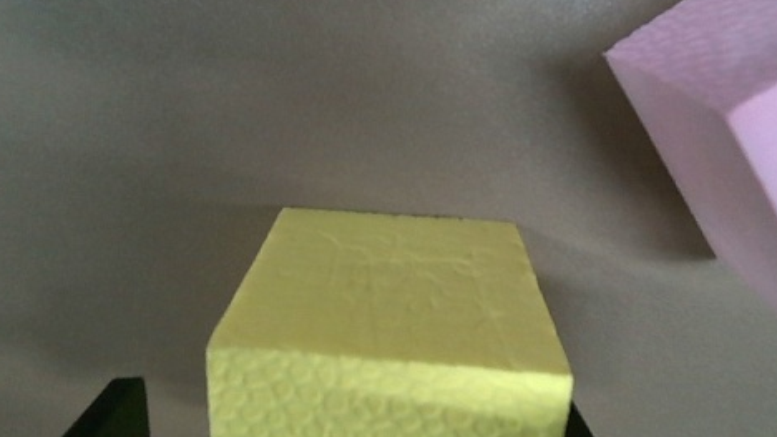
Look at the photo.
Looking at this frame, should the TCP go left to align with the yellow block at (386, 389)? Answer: no
